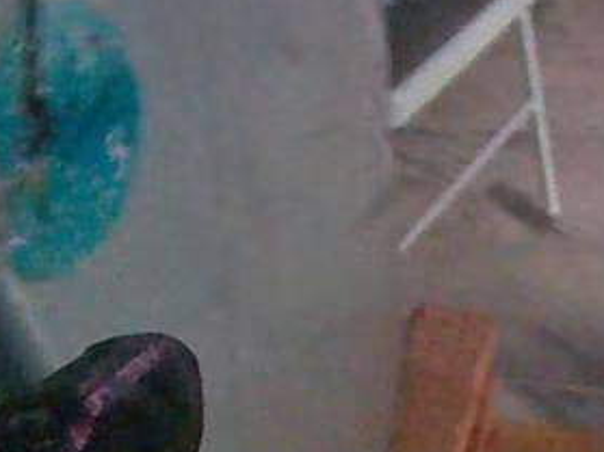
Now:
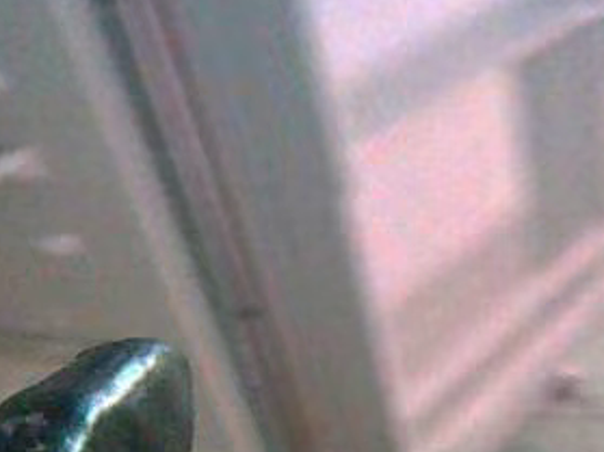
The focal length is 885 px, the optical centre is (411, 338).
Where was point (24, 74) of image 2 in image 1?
out of view
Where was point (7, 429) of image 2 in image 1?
on the gripper
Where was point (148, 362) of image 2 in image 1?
on the gripper
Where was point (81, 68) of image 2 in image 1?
out of view
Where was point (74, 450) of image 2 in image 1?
on the gripper
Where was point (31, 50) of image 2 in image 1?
out of view
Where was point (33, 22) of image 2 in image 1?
out of view
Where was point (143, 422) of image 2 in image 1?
on the gripper
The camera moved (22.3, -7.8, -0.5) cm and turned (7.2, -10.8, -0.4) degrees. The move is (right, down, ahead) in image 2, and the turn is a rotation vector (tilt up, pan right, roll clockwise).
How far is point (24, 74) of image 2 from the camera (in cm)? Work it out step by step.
Same point in image 1: out of view, so can't triangulate
Depth ≈ 50.7 cm
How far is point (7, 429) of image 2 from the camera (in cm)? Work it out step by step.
Same point in image 1: it moves with the camera, so can't triangulate
Depth ≈ 7.4 cm
